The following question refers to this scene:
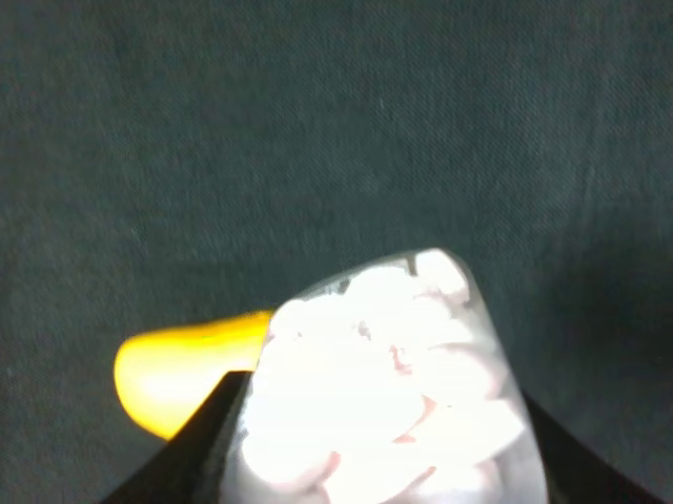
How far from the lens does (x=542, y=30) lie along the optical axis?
29.2 cm

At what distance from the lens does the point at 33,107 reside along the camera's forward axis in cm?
30.2

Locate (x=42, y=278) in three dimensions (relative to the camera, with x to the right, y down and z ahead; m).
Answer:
(-0.147, 0.013, 0.322)

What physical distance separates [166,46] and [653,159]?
0.765ft

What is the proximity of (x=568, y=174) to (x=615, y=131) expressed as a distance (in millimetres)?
28

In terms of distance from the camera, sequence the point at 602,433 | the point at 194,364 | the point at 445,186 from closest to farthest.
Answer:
the point at 194,364 < the point at 445,186 < the point at 602,433

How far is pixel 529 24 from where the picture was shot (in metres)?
0.291

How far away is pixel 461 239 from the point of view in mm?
317

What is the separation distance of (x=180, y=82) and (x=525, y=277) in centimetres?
19.2

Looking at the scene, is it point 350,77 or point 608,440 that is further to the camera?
point 608,440

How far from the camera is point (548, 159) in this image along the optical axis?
307 millimetres

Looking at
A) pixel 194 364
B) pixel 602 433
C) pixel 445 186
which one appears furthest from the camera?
pixel 602 433

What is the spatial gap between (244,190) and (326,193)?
0.040 m

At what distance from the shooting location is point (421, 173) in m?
0.309

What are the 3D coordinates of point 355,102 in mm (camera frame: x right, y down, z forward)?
(8, -71, 301)

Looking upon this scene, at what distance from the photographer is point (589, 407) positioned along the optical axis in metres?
0.340

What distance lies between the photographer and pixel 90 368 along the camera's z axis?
334 millimetres

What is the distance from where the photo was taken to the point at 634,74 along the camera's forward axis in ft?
0.973

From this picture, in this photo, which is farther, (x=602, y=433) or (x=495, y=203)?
(x=602, y=433)

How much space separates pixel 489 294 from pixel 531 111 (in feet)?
0.299

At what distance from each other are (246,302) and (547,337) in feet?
0.508

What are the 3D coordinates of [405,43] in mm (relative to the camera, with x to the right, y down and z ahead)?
(31, -96, 294)

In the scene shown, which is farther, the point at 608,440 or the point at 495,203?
the point at 608,440
